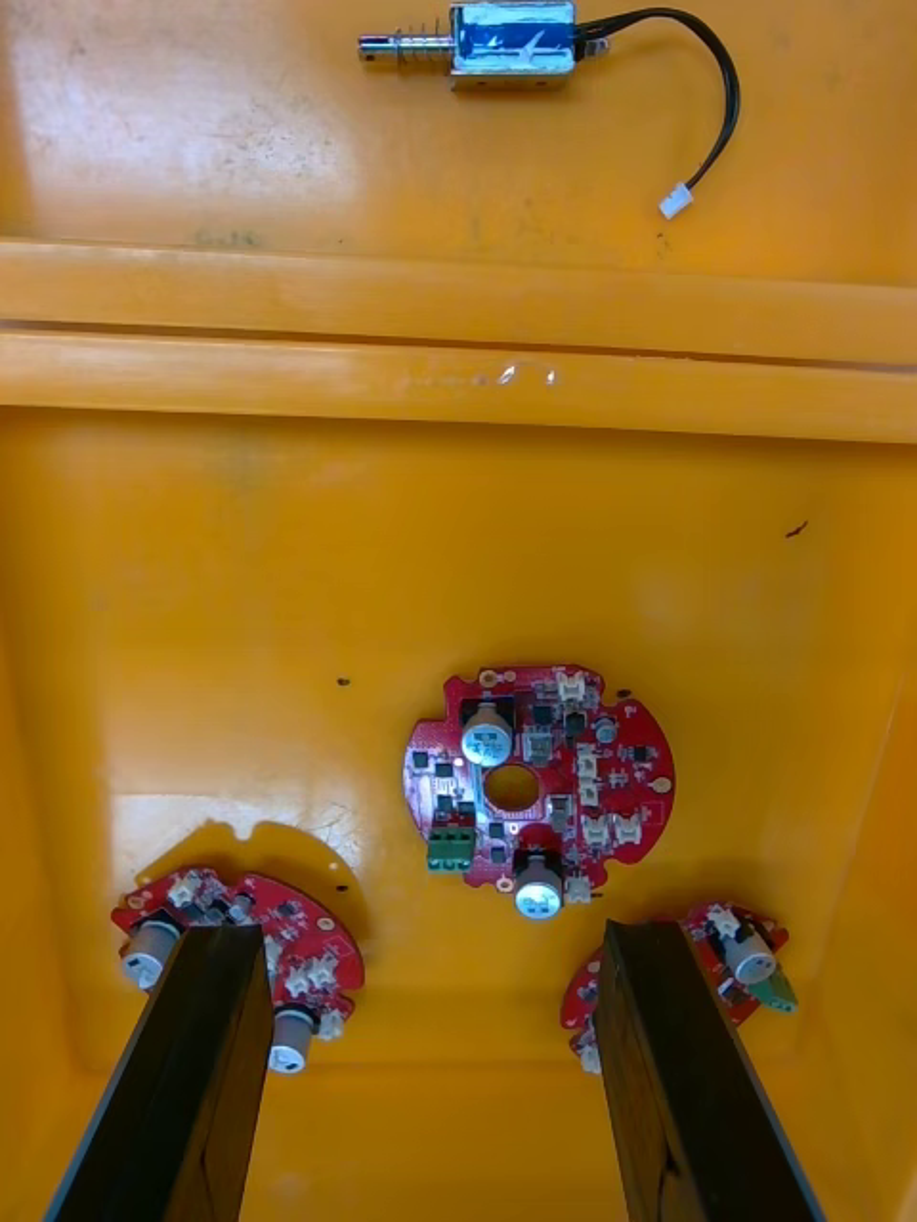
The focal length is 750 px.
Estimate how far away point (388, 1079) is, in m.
0.307
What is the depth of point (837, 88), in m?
0.197
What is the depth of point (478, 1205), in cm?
26.8
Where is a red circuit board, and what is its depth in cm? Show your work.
Location: (619, 787)
Endpoints: (404, 781), (673, 781)
Size in the image = 673 - 404 = 269 px
Physical size: about 9.0 cm
Distance = focal length * physical size / size in the image = 750 * 9.0 / 269 = 25.1 cm
